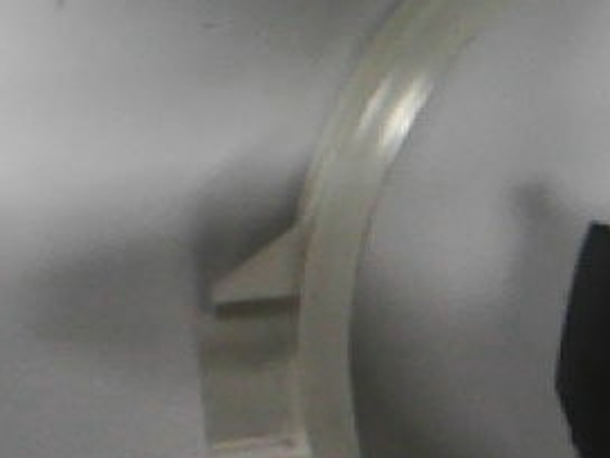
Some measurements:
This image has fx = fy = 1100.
[INFO] pixel <81, 50> camera distance: 13.2 cm
[INFO] est. distance pixel <216, 371> to pixel <324, 147>: 3.0 cm
[INFO] camera range to pixel <460, 268>: 14.2 cm
[INFO] camera range to pixel <216, 371>: 12.9 cm
[INFO] pixel <364, 30> camera distance: 13.5 cm
[INFO] camera depth of pixel <187, 3>: 13.2 cm
[INFO] depth at pixel <324, 147>: 13.6 cm
